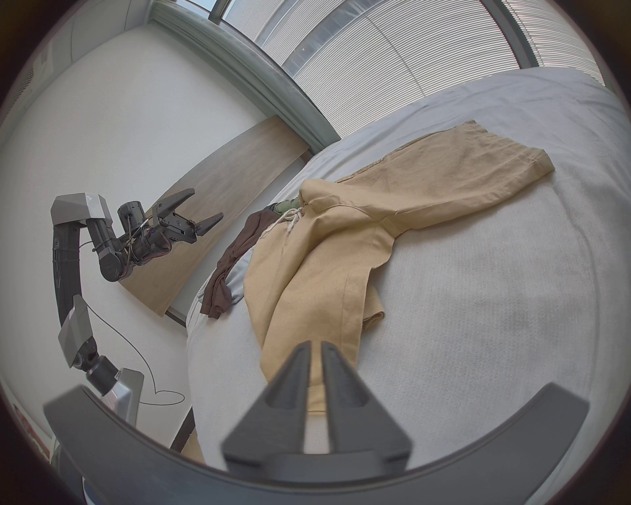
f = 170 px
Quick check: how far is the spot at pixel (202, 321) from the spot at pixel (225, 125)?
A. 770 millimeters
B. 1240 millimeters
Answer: B
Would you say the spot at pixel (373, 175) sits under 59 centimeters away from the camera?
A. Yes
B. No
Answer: A
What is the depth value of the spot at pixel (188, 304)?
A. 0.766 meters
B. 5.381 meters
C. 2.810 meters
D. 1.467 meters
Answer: A
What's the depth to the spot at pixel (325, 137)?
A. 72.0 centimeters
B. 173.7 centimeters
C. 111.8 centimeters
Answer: C
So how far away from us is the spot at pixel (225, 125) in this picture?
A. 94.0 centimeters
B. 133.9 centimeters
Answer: A
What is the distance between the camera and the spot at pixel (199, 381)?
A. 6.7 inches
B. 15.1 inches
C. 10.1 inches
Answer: C
